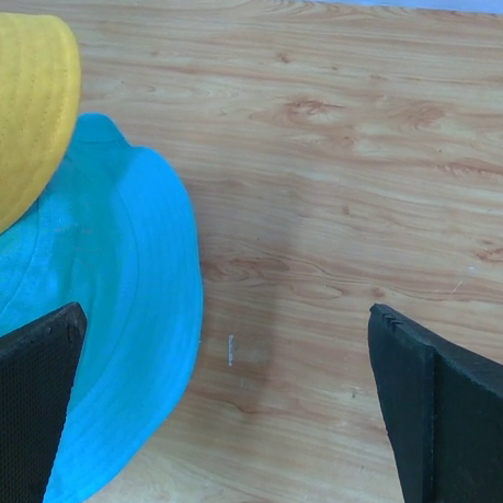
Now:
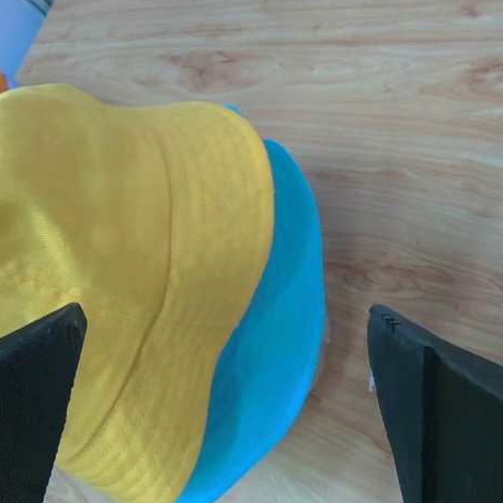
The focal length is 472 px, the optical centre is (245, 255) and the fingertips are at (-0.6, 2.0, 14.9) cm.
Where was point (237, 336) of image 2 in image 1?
[124, 324]
